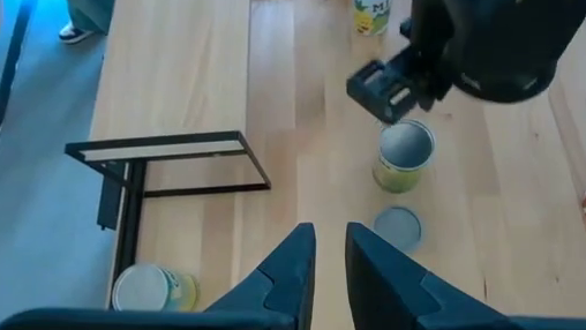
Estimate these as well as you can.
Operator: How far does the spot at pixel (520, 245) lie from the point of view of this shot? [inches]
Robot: 19.0 inches
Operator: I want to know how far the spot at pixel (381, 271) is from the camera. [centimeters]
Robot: 7.3 centimeters
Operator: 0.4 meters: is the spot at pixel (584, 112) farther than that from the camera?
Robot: yes
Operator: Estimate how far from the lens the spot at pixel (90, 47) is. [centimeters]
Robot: 183.3 centimeters
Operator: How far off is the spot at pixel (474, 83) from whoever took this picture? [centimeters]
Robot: 23.7 centimeters
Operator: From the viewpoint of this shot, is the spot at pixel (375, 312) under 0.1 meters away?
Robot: yes
